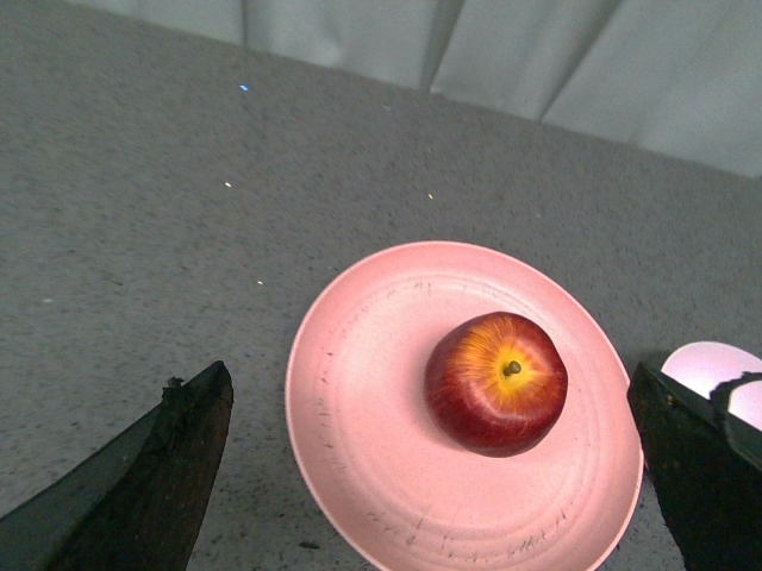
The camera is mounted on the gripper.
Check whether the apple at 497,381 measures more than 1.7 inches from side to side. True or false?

True.

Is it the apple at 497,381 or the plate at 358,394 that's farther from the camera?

The plate.

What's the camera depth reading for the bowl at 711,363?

Approximately 13.2 inches.

